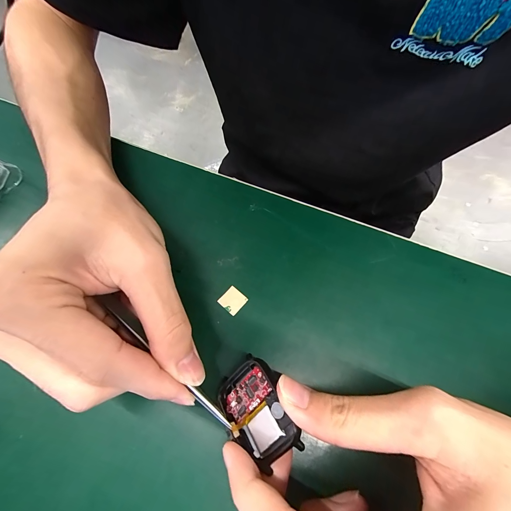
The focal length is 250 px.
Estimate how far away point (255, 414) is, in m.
0.130
